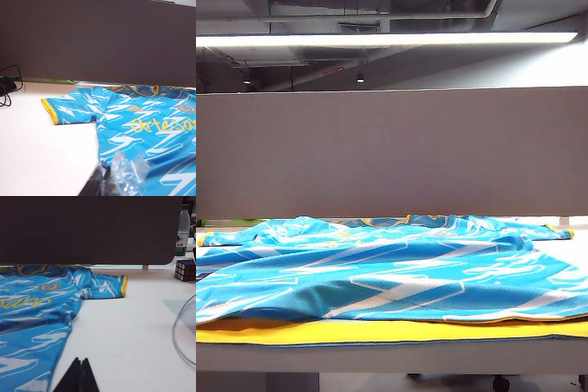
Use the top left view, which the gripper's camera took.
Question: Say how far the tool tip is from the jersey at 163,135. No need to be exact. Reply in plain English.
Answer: Around 40cm, I'd say.

